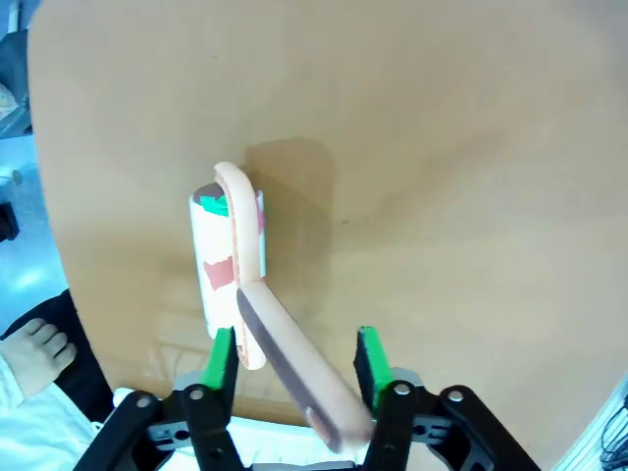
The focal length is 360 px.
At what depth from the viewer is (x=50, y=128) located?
0.25 meters

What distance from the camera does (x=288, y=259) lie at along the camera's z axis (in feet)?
0.84

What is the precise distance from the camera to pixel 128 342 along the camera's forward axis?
34.3cm

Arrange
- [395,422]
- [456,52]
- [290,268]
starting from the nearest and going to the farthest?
1. [395,422]
2. [456,52]
3. [290,268]

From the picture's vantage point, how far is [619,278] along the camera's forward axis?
20.5 cm

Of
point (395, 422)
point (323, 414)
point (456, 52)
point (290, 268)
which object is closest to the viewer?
point (395, 422)

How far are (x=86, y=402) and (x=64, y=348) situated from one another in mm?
99

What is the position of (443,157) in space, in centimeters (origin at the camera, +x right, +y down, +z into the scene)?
(7.7, -5.1, 20.0)

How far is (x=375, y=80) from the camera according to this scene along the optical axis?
18.9 cm

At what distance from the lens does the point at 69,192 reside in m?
0.27

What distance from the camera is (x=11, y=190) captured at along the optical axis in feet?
3.75

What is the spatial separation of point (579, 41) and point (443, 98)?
102mm

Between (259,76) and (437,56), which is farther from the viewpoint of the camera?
(259,76)

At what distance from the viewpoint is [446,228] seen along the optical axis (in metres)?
0.22

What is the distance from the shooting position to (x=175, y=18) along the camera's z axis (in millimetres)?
190

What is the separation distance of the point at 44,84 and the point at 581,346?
1.733 ft

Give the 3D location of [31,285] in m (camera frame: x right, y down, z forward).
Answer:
(-1.397, 0.210, 1.357)

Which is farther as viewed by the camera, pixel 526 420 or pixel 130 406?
pixel 526 420

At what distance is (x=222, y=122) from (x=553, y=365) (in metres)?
0.33

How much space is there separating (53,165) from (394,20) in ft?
1.01

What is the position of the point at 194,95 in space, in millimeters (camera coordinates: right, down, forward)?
(-79, -97, 213)

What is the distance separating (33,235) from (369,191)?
5.282 feet
